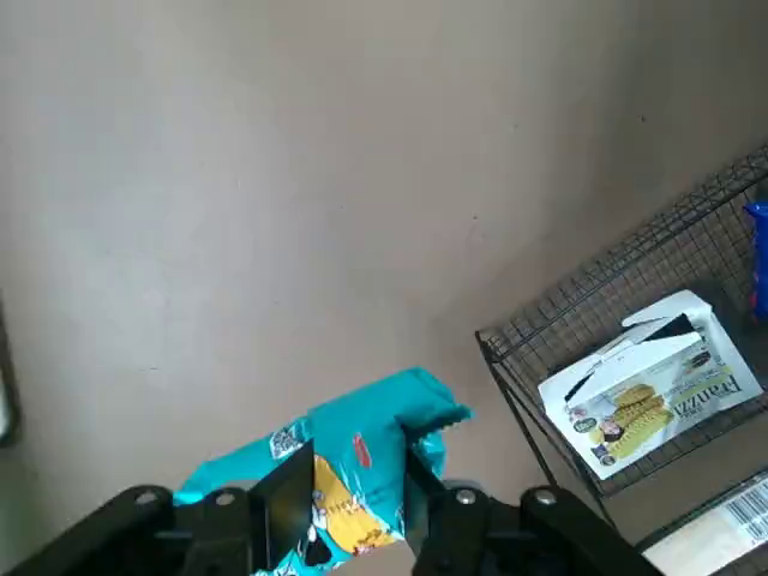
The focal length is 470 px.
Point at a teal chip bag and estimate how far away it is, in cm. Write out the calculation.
Position in the image: (355, 429)
Edges: (302, 416), (370, 550)
Apparent size = √((370 − 302)² + (550 − 416)²) = 150 px
Physical size ≈ 4.5 cm
Depth = focal length × physical size ÷ apparent size = 470 × 4.5 ÷ 150 = 14.1 cm
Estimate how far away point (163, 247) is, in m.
0.428
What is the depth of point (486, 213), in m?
0.405
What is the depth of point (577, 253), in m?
0.410
